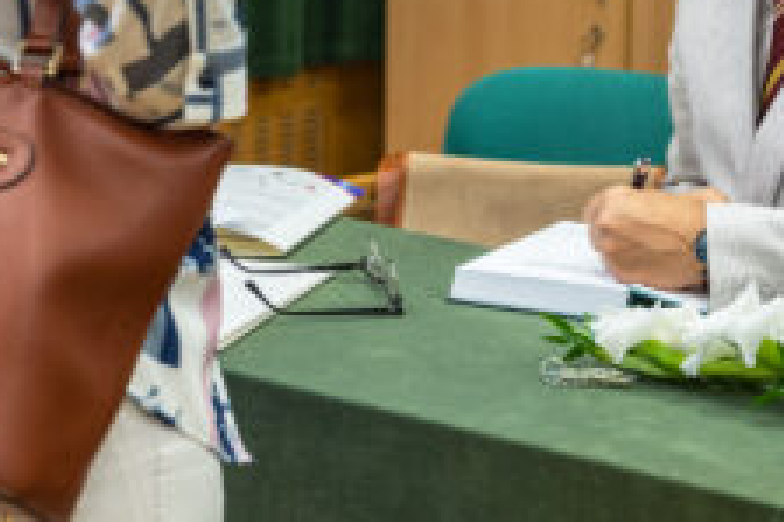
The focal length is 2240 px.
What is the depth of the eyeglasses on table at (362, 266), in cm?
252.1
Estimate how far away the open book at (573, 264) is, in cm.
239.4
